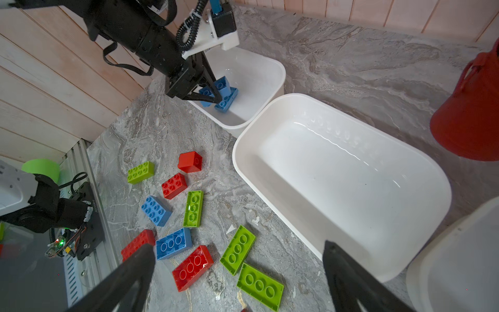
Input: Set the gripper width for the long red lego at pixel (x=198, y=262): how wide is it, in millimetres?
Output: That'd be about 38 millimetres.
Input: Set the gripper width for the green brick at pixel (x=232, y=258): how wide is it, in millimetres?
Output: That'd be about 35 millimetres.
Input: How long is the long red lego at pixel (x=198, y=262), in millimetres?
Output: 72 millimetres.
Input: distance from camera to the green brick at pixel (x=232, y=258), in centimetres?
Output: 28.2 centimetres, roughly.
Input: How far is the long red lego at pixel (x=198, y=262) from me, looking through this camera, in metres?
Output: About 0.293 metres from the camera.
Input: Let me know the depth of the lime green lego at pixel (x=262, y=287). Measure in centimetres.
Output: Approximately 25.2 centimetres.
